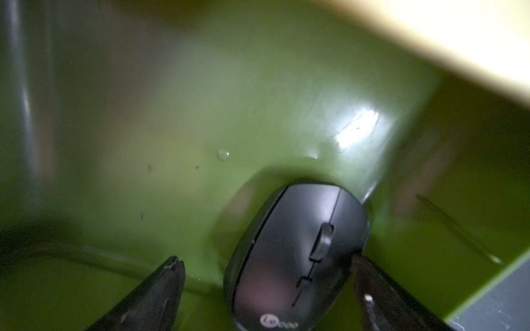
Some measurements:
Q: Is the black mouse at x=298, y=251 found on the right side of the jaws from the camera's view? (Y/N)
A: Y
